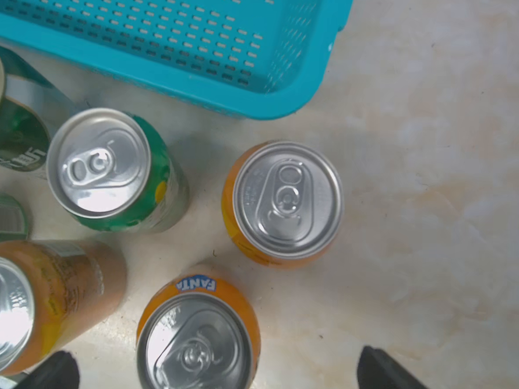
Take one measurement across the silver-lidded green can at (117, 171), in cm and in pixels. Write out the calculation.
Actual size ≈ 6.0 cm
Edge pixels: (117, 230), (118, 111)
Size in pixels = √((118 - 117)² + (230 - 111)²) = 119 px
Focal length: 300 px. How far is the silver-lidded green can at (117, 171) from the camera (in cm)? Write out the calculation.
Distance = focal length · actual size / size in pixels = 300 · 6.0 / 119 = 15.1 cm
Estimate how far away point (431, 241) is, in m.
0.244
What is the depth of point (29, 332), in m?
0.144
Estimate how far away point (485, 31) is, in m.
0.265
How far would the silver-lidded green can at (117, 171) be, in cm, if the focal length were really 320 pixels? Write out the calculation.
Distance = focal length · actual size / size in pixels = 320 · 6.0 / 119 = 16.1 cm
